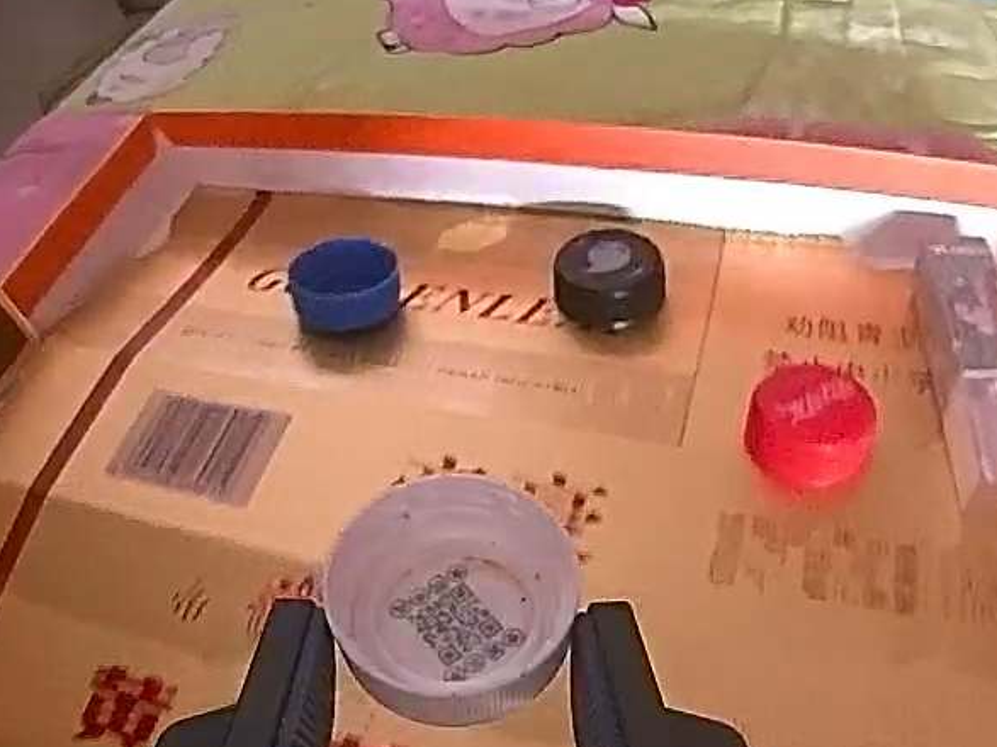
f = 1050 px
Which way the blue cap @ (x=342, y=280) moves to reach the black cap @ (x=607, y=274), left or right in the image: right.
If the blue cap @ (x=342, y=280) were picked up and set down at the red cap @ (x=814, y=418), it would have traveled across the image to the right.
